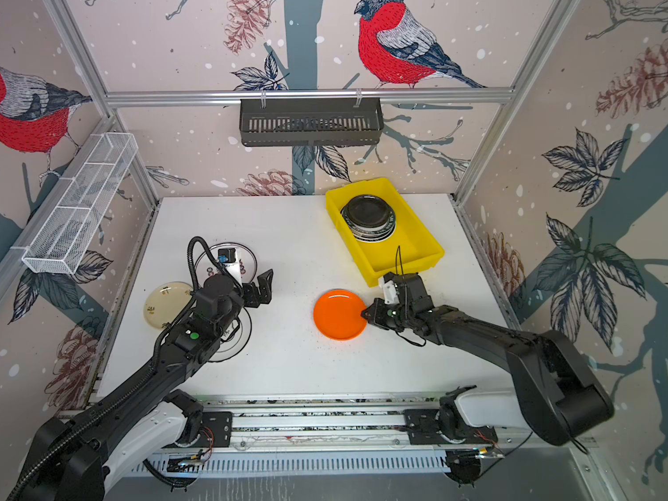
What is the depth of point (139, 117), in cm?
103.1
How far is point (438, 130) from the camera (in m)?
1.082
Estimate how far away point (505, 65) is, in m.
0.918
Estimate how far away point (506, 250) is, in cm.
101.4
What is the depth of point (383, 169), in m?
1.210
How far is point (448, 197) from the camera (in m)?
1.265
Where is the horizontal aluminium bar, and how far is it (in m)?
(508, 97), 0.961 m
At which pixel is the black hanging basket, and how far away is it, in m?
(266, 121), 0.972 m
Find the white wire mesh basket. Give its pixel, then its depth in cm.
(66, 230), 74.3 cm
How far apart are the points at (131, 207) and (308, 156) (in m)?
0.662
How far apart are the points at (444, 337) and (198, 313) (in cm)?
48.0
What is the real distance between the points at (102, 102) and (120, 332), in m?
0.673
